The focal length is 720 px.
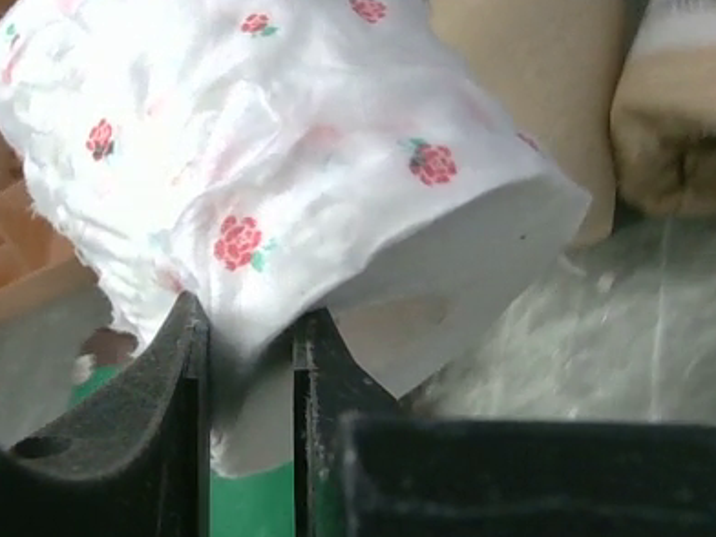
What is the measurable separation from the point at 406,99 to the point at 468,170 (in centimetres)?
2.0

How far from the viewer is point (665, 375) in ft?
1.161

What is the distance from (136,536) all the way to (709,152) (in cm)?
29.2

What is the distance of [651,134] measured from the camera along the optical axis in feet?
0.988

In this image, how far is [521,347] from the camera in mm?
394

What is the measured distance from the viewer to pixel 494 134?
13.9 centimetres

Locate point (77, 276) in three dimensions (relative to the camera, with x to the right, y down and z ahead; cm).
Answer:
(-24.9, 0.7, 61.9)

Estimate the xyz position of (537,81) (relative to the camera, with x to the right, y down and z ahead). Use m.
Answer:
(0.078, -0.083, 0.320)

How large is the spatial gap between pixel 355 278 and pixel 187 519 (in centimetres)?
4.7

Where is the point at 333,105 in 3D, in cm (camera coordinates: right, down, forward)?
(-0.5, -3.1, 13.4)

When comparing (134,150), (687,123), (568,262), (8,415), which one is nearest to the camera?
(134,150)

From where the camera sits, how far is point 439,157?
13.0cm

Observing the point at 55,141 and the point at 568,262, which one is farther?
the point at 568,262

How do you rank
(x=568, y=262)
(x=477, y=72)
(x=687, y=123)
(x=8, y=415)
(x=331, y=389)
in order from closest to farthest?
(x=331, y=389) < (x=687, y=123) < (x=477, y=72) < (x=568, y=262) < (x=8, y=415)

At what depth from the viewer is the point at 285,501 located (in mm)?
336

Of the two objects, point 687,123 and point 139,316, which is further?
point 687,123

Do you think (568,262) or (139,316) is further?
(568,262)

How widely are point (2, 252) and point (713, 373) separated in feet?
1.900

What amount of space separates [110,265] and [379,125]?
0.069 metres

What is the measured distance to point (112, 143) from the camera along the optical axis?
0.148m

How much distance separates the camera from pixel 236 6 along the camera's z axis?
14.7 centimetres

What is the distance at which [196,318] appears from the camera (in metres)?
0.130

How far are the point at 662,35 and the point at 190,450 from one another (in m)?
0.281
